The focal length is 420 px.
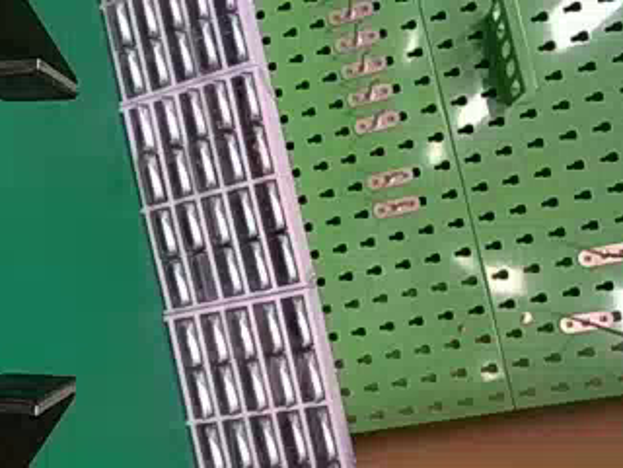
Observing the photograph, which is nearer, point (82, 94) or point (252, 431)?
point (82, 94)

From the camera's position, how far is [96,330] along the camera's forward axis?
1.515 ft

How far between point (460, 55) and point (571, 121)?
20.6cm

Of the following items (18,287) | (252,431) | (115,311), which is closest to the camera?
(18,287)

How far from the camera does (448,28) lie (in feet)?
2.39

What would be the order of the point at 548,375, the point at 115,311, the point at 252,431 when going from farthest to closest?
the point at 548,375
the point at 252,431
the point at 115,311

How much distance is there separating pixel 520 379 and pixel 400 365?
0.19 meters

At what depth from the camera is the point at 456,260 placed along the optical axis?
729 millimetres

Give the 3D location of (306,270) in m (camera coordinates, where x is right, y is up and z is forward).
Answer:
(-0.010, -0.059, 0.690)

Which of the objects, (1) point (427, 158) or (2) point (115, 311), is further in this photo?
(1) point (427, 158)

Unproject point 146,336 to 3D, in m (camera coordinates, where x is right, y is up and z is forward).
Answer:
(-0.227, -0.141, 0.558)

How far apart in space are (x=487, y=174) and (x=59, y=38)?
2.188 feet

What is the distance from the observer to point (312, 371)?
1.945ft

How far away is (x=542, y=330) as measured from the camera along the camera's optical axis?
71.6cm

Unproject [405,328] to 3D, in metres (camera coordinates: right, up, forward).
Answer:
(0.160, -0.162, 0.737)

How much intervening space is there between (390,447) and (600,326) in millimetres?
395

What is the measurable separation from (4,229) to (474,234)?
662 millimetres

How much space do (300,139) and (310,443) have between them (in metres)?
0.49

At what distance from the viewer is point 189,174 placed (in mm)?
612

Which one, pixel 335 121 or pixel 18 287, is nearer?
pixel 18 287

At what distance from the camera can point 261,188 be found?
603mm

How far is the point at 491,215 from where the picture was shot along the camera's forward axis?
0.73 m

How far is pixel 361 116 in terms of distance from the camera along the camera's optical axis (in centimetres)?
74.3
